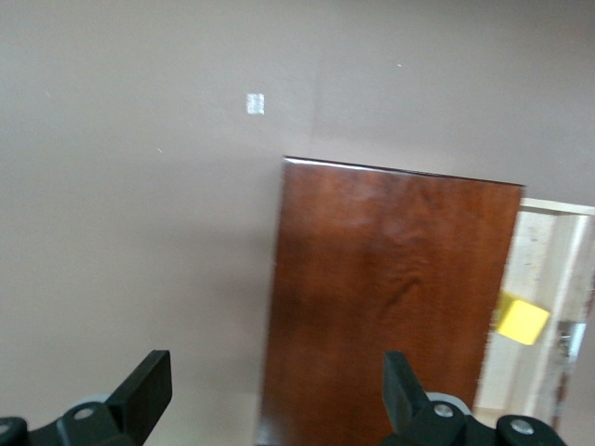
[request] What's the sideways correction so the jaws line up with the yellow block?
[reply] For the yellow block: 286 mm to the right.
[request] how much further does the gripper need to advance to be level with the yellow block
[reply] Close to 276 mm.
